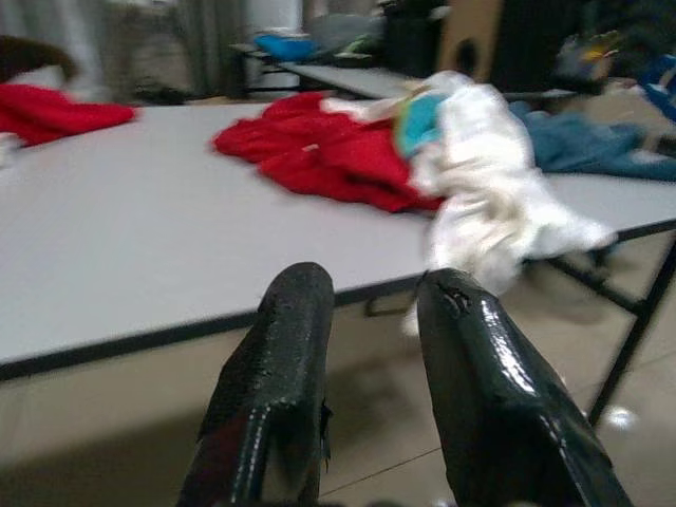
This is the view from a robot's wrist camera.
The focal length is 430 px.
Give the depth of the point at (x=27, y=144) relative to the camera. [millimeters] ~581 millimeters
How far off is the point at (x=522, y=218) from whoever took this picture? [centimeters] ~37.0 centimeters
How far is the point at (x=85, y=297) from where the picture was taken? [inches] ~11.6 inches
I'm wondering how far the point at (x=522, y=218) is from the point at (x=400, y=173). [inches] ~5.2 inches
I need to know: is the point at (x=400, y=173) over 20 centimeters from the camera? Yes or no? yes
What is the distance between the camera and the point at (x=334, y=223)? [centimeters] ~41.0 centimeters
